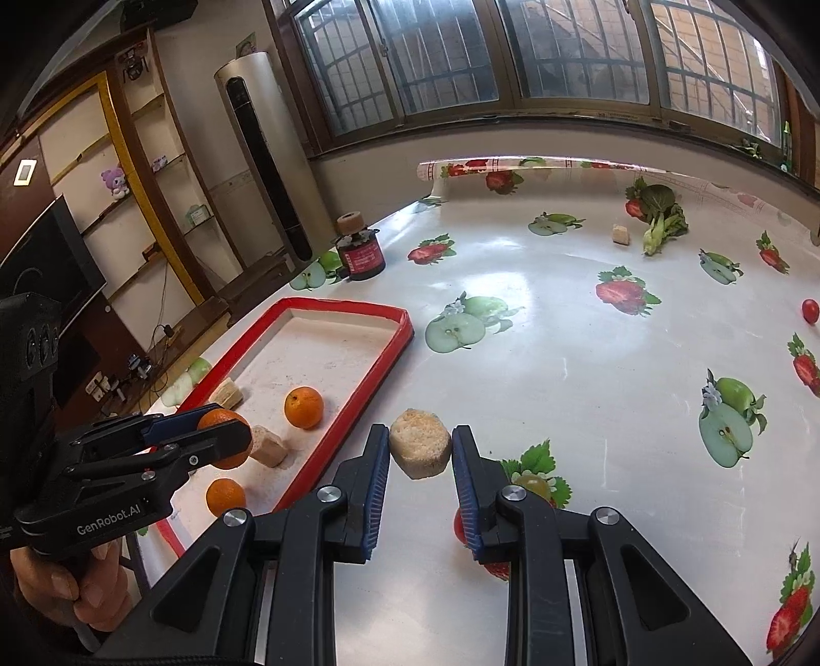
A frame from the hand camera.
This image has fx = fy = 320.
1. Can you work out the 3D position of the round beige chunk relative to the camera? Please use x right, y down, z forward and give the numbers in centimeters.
0.1, 3.7, 11.6
